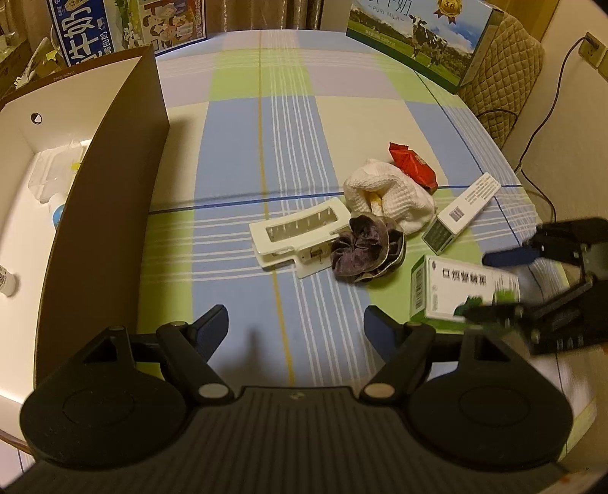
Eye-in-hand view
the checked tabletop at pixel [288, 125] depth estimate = 32.1 cm
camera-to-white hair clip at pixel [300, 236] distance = 22.1 cm
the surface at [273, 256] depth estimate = 22.7 cm
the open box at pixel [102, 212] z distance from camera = 15.1 cm
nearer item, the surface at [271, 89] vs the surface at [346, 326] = the surface at [346, 326]
